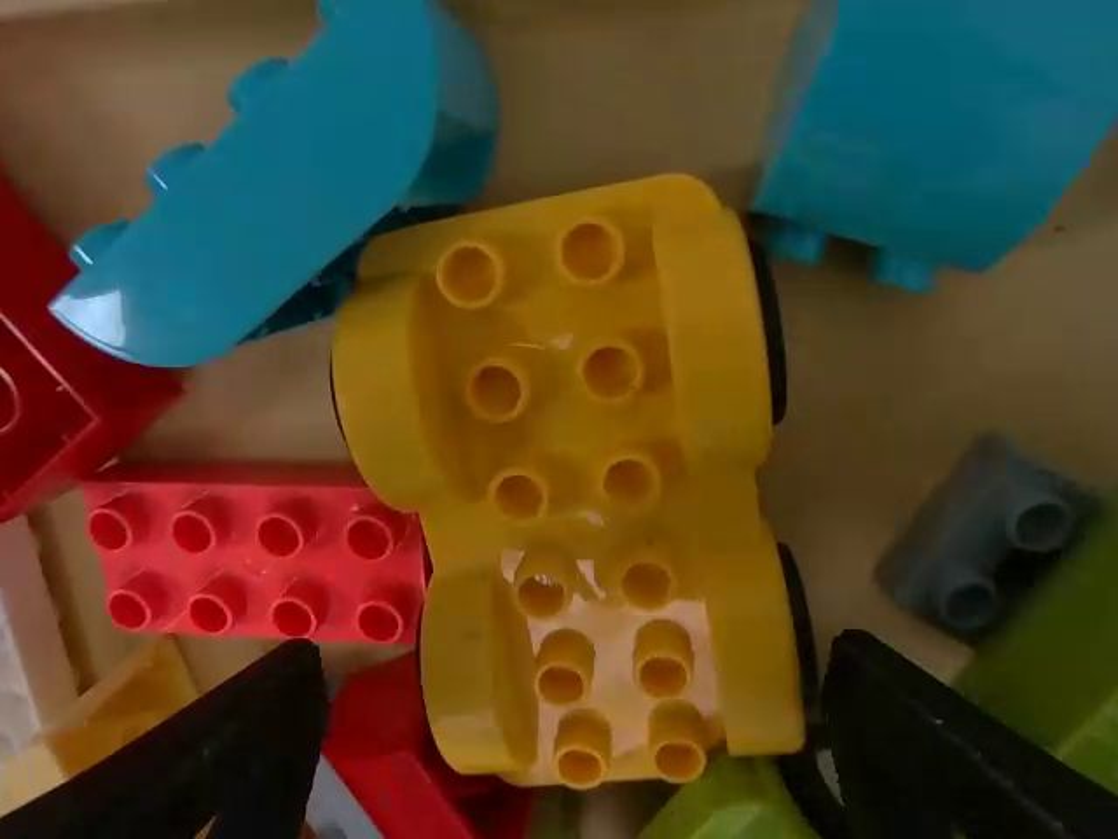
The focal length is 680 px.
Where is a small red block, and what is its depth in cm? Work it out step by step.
Position in the image: (238, 551)
Opposite edges: (251, 636), (257, 465)
Apparent span = √((257 − 251)² + (636 − 465)²) = 171 px
Actual span ≈ 3.3 cm
Distance from the camera = focal length × actual span / apparent span = 680 × 3.3 / 171 = 13.1 cm
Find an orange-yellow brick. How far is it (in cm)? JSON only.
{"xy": [552, 367], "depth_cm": 9.8}
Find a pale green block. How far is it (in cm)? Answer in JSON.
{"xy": [739, 799], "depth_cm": 10.6}
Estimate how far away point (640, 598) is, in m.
0.104
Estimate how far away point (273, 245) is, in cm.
8.7
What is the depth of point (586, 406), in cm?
9.9
